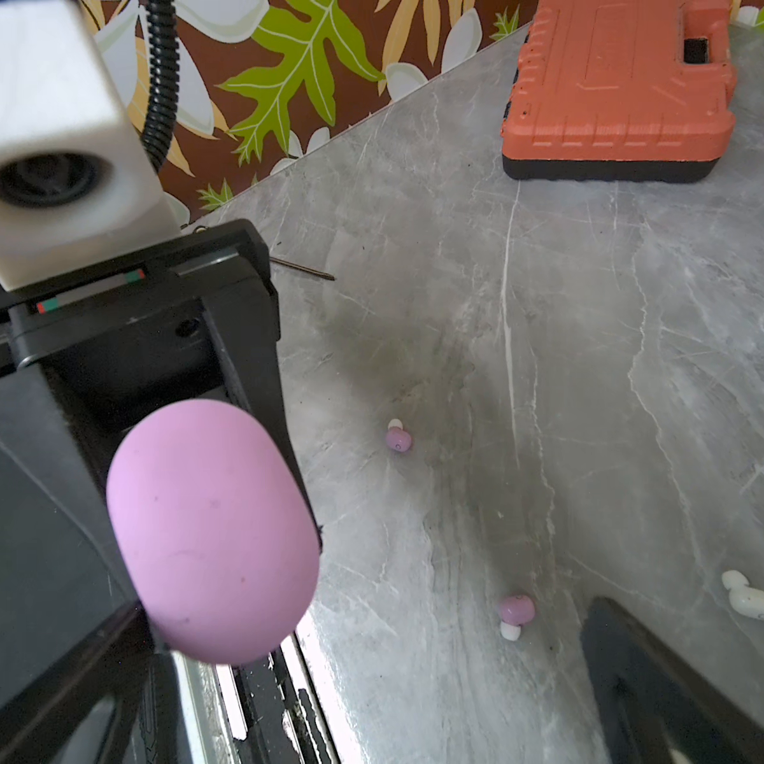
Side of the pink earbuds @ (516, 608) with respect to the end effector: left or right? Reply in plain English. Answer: Right for the pink earbuds @ (516, 608).
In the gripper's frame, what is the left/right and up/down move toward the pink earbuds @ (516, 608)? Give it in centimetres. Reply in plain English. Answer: It's 10.1 centimeters right and 15.7 centimeters down in the gripper's frame.
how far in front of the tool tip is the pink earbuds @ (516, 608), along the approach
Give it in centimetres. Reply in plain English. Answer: The pink earbuds @ (516, 608) are 12.0 centimeters ahead.
